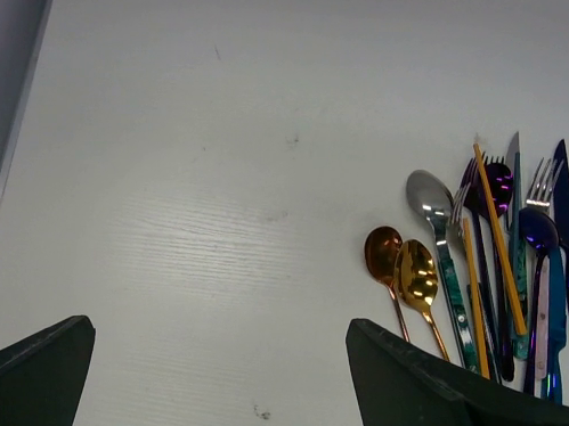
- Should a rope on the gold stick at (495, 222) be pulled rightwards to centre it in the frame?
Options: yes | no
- no
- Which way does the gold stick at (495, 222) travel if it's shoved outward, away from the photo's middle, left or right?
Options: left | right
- right
